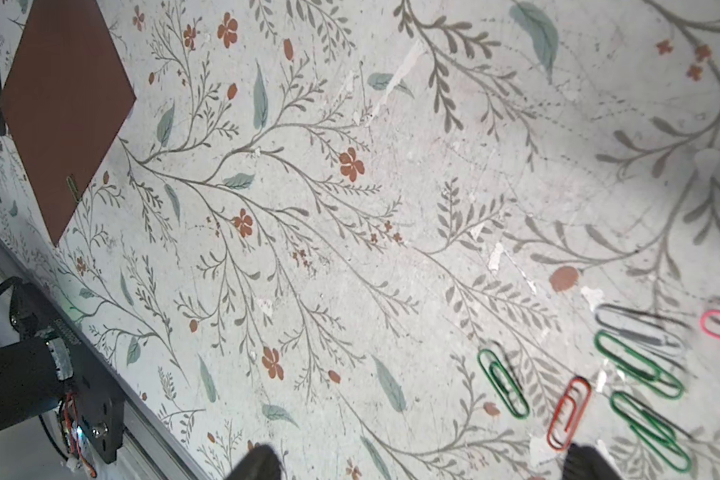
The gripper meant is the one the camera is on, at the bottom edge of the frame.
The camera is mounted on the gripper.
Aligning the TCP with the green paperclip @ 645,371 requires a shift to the right.
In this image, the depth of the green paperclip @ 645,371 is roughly 6.0 in.
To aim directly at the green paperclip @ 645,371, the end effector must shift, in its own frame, down.
